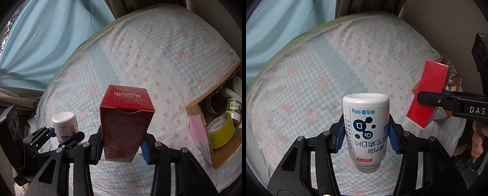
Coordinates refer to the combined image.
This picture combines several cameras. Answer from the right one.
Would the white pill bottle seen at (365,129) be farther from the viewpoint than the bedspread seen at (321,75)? no
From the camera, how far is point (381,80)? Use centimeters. 33.2 cm
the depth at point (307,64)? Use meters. 0.298 m
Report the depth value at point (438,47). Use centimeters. 56.3 cm
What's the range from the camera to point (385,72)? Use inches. 13.5 in
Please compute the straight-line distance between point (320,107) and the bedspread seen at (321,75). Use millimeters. 113 mm
